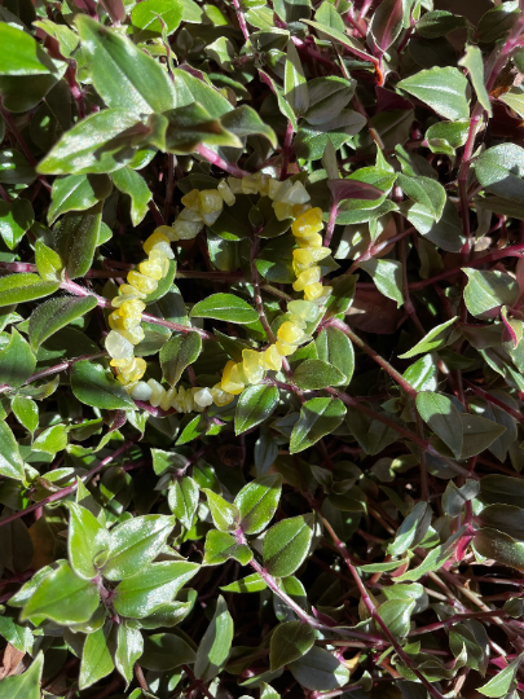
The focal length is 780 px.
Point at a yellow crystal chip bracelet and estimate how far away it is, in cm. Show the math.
Position in the image: (161, 266)
Opposite edges: (130, 392), (305, 190)
Size in the image = √((305 − 130)² + (392 − 190)²) = 267 px
Real size ≈ 7.7 cm
Depth = focal length × real size ÷ size in the image = 780 × 7.7 ÷ 267 = 22.5 cm
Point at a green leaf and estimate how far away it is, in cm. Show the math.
Position in the image: (95, 144)
Opposite edges: (39, 171), (140, 123)
Size in the image = √((140 − 39)² + (171 − 123)²) = 112 px
Real size ≈ 2.6 cm
Depth = focal length × real size ÷ size in the image = 780 × 2.6 ÷ 112 = 18.1 cm
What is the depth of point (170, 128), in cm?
17.5
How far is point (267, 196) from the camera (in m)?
0.231
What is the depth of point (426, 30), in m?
0.254
